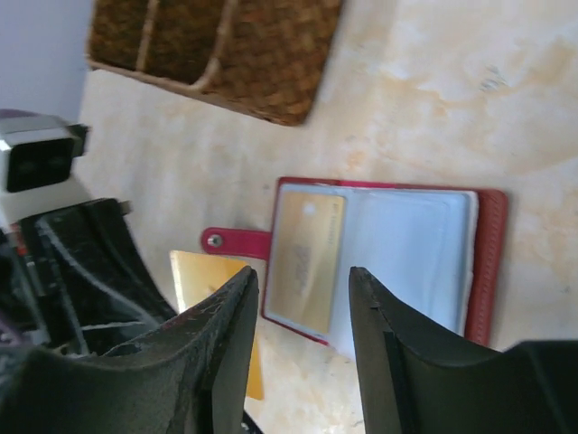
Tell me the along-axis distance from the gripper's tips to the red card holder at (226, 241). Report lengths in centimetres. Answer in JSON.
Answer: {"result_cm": 9.6}
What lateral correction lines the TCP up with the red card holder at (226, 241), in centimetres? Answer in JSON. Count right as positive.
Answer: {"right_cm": -6.3}
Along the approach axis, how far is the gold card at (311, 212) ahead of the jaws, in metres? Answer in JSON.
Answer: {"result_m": 0.087}
